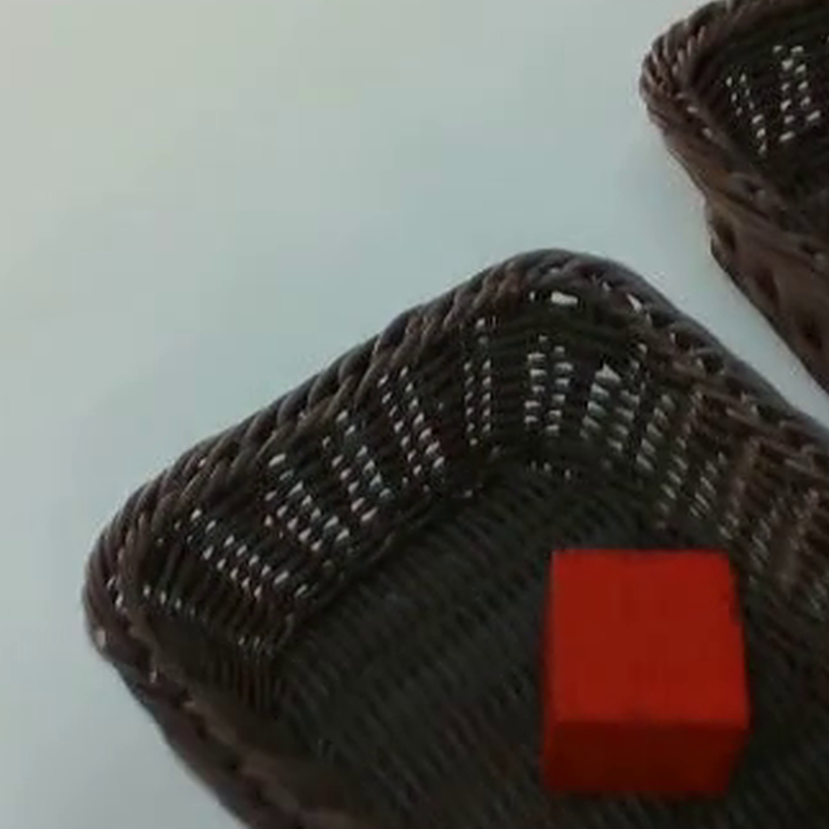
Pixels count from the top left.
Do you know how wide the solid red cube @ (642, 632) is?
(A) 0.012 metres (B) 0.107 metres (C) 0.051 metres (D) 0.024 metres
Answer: C
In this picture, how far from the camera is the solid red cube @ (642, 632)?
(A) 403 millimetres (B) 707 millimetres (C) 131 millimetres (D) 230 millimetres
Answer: A
